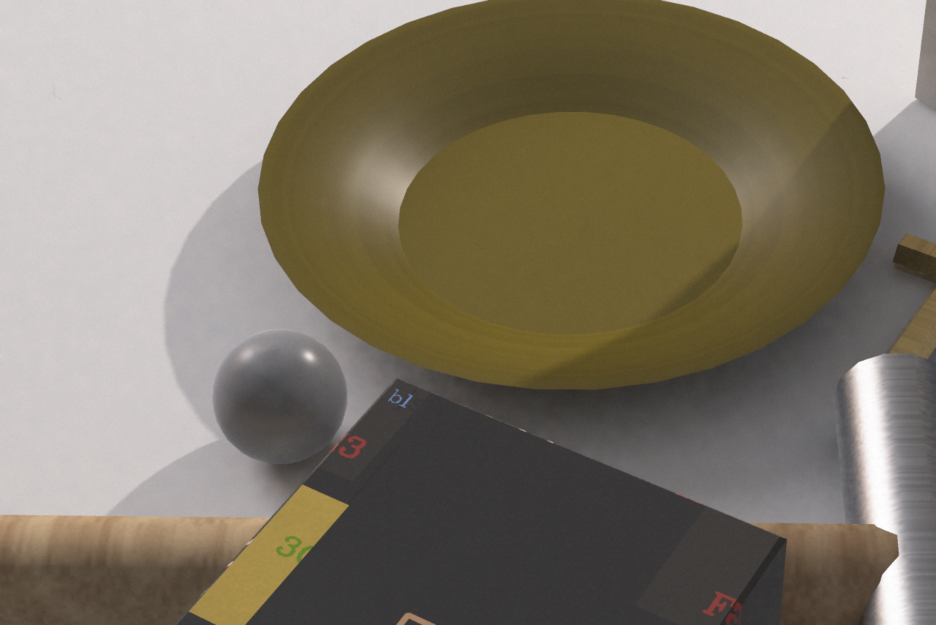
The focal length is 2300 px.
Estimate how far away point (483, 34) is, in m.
0.616
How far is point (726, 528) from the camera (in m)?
0.326
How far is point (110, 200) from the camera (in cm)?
59.5
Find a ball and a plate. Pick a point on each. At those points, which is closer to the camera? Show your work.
Ball: pixel (279, 396), depth ~ 50.2 cm
Plate: pixel (571, 192), depth ~ 58.4 cm
Comparison: 50.2 < 58.4
Closer to the camera: ball
